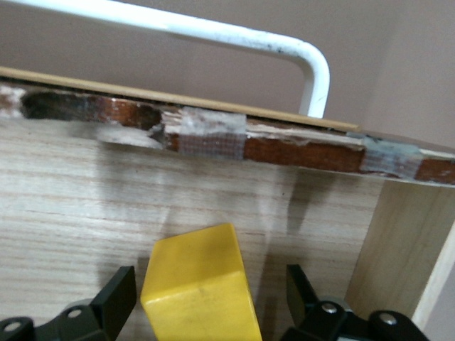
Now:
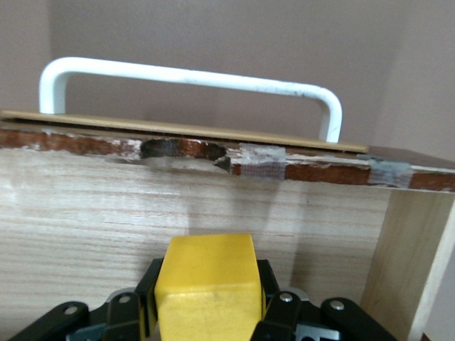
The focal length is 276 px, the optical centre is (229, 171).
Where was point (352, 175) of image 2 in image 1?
[340, 158]
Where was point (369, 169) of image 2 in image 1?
[363, 150]
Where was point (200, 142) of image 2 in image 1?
[129, 103]
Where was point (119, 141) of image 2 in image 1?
out of view
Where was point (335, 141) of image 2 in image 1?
[320, 116]
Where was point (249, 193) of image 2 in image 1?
[211, 181]
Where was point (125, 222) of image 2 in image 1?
[53, 211]
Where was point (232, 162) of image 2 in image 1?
[167, 130]
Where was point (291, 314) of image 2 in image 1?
on the gripper
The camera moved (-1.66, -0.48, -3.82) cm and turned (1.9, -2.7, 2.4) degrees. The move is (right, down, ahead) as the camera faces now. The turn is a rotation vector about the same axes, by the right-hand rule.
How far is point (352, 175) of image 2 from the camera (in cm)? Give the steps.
Same point in image 1: (340, 158)
Lens distortion: small
With the camera's turn undone = (340, 158) rotated by (-1.9, 2.7, -2.4) degrees = (355, 162)
Shift in y = 162 - 175 = -13 px
Pixels from centre = 162 - 171 = -9 px
Depth = (focal length × move down - pixels from centre × move ahead) / shift = (276 × (-0.48) - (-9) × (-3.82)) / (-13) = (-132.48 - 34.38) / (-13) = -166.86 / (-13) = 12.8 cm
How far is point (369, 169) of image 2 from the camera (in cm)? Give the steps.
Same point in image 1: (363, 150)
Lens distortion: small
With the camera's turn undone = (363, 150) rotated by (-1.9, 2.7, -2.4) degrees = (378, 153)
Shift in y = 153 - 169 = -16 px
Pixels from centre = 153 - 171 = -18 px
Depth = (focal length × move down - pixels from centre × move ahead) / shift = (276 × (-0.48) - (-18) × (-3.82)) / (-16) = (-132.48 - 68.76) / (-16) = -201.24 / (-16) = 12.6 cm
